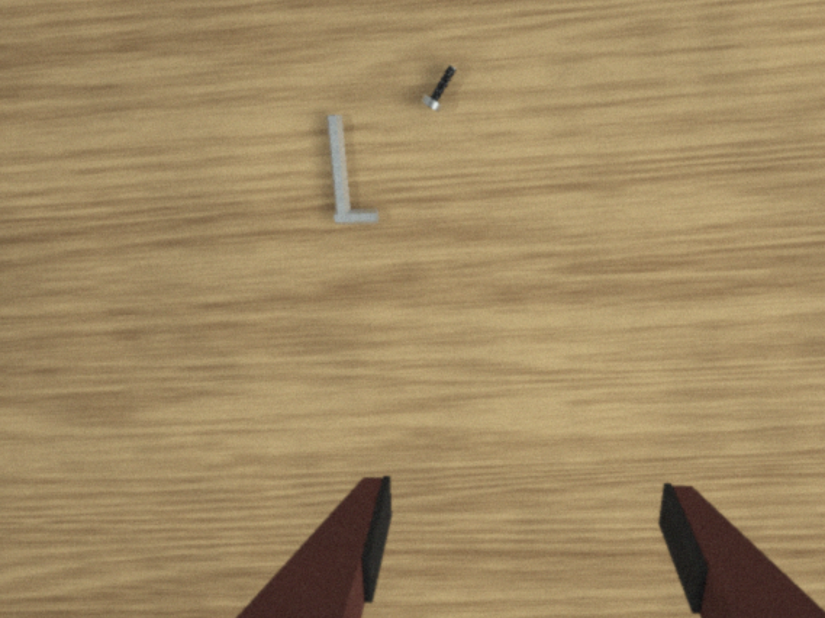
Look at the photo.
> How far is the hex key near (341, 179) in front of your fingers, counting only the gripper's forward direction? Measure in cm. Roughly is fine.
About 21 cm, forward only.
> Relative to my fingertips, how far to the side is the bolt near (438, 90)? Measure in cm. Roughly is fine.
Should be 4 cm left.
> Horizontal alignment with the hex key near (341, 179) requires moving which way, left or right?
Looks like left.
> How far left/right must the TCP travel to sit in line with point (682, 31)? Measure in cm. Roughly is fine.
8 cm right, approximately.
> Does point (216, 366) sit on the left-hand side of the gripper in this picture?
Yes.
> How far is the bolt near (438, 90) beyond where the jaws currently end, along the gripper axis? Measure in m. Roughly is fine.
Around 0.21 m to go.
